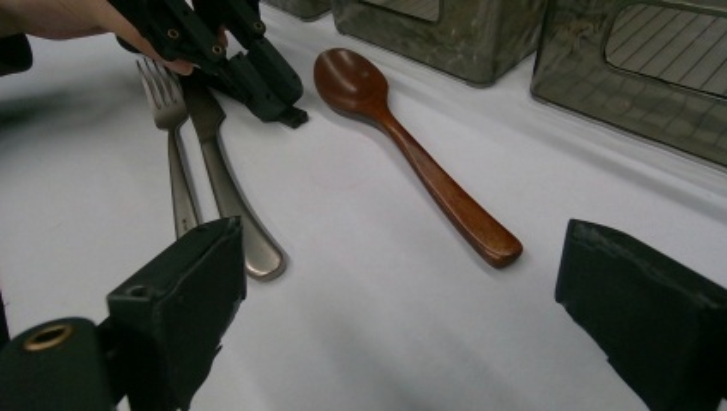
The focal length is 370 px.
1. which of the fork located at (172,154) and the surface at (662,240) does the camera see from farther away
Probably the fork located at (172,154).
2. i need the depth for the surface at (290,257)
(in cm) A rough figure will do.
It's about 17 centimetres away.
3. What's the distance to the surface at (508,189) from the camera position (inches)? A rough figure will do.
That's 7 inches.
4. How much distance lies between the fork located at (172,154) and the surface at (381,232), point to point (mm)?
I get 145 millimetres.
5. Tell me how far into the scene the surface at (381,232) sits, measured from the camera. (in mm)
Approximately 166 millimetres.
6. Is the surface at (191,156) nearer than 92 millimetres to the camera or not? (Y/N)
N
